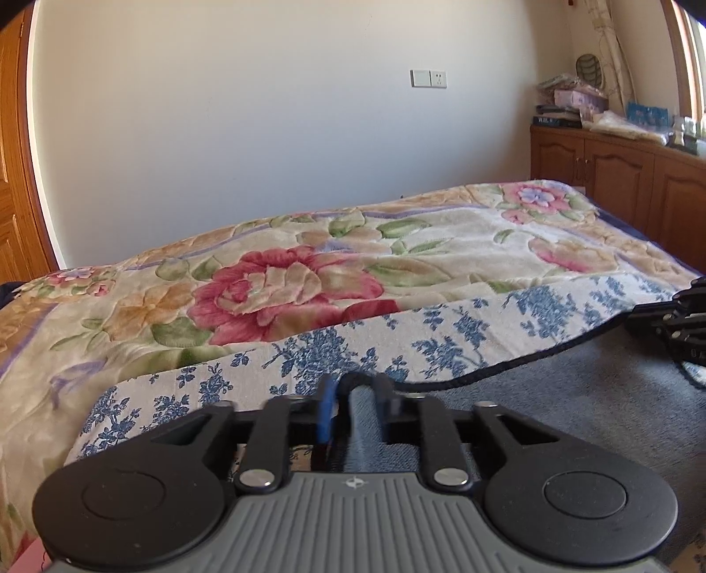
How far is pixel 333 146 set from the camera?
125.3 cm

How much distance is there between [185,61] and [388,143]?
3.142ft

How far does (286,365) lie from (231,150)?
4.025 ft

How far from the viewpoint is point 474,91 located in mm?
1220

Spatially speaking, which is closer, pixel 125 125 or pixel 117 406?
pixel 117 406

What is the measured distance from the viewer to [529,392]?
19.1cm

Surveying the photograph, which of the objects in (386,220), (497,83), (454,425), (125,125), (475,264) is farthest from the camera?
(497,83)

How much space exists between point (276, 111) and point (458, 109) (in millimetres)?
806

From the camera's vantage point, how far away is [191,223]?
4.175ft

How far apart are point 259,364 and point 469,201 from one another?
0.584 m

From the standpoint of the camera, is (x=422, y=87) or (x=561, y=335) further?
(x=422, y=87)

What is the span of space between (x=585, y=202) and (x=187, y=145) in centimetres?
141.2

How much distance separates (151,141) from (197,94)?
0.906 feet

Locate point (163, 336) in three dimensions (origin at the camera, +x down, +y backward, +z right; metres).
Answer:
(0.037, -0.344, -0.231)

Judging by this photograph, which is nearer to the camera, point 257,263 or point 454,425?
point 454,425

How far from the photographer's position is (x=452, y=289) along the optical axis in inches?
13.82

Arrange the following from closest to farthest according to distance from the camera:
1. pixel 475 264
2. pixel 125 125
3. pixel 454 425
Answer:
pixel 454 425
pixel 475 264
pixel 125 125

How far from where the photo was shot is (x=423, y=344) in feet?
0.871

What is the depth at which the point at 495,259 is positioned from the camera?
0.435 meters

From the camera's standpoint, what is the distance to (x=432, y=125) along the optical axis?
1.277 m

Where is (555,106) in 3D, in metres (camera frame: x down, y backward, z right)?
(-0.962, -1.151, 0.964)

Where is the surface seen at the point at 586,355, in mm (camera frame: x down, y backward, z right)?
(39, -209, 180)

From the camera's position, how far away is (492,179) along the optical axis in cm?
144.3
